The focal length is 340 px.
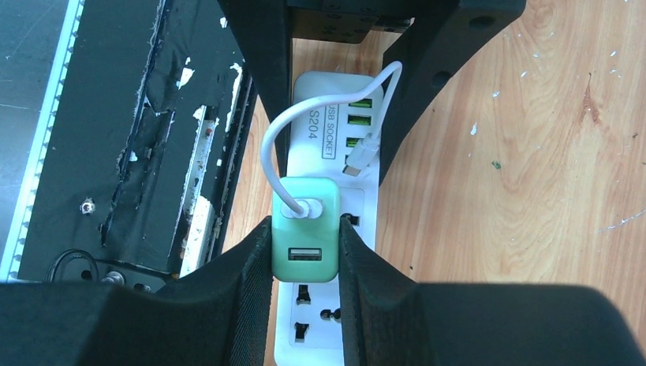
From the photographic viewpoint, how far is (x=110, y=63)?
219 mm

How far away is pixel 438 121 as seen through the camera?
20.9 centimetres

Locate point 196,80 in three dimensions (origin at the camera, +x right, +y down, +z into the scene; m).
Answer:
(-0.082, -0.067, 0.220)

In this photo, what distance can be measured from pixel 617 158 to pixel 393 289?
20.9cm

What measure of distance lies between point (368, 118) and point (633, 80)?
0.167m

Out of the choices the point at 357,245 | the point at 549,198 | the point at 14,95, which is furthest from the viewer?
the point at 14,95

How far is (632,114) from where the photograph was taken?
0.667 feet

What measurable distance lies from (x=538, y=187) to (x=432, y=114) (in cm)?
7.7

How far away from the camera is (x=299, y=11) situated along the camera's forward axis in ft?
0.474

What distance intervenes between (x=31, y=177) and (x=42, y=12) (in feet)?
0.366

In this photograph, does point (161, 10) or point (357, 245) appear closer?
point (357, 245)

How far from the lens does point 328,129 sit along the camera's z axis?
17.7 centimetres

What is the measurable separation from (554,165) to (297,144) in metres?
0.156

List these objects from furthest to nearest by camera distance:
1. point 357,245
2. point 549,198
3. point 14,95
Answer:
point 14,95
point 549,198
point 357,245

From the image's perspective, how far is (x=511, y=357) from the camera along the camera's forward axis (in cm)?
3.0

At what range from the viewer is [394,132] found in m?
0.163

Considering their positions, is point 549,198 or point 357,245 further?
point 549,198

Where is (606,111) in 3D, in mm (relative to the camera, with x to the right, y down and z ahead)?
(171, -43, 204)

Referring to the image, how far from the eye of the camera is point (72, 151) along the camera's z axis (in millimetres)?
218

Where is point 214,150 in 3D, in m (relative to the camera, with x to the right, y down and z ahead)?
(-0.069, -0.021, 0.217)

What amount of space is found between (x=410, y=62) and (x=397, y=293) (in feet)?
0.329

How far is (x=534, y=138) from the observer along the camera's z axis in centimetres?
20.6
